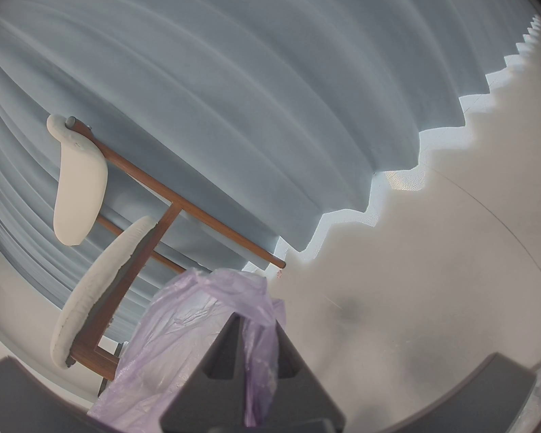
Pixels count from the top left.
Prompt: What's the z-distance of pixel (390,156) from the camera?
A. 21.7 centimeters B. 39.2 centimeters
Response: B. 39.2 centimeters

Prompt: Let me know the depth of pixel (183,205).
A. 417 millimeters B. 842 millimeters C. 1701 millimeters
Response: A. 417 millimeters

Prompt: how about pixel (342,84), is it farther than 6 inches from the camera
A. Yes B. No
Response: A. Yes

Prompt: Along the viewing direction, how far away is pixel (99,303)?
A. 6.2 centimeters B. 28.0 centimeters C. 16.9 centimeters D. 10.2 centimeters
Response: C. 16.9 centimeters

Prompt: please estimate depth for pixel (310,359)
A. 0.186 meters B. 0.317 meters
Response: B. 0.317 meters

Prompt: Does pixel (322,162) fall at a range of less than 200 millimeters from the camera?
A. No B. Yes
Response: A. No

